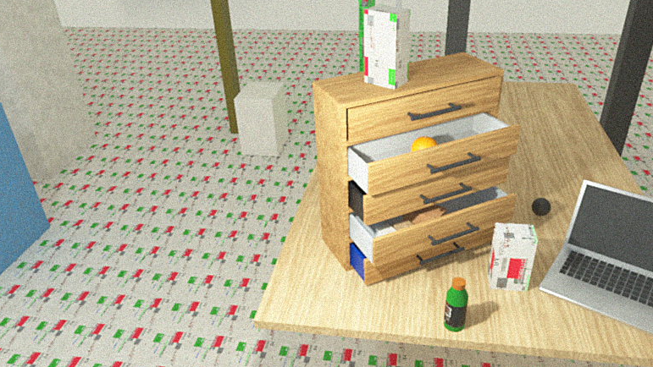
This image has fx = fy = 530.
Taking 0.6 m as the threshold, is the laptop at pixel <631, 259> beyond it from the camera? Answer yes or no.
yes

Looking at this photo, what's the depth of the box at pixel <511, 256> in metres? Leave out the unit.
1.27

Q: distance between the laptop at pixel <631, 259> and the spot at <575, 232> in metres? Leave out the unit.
0.15

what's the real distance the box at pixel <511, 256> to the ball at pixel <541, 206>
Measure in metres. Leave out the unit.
0.36

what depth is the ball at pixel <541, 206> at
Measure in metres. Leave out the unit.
1.56

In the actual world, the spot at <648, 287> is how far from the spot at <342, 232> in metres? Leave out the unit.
0.78

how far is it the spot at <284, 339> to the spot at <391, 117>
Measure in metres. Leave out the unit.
1.16

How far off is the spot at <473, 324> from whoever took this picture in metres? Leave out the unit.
1.24

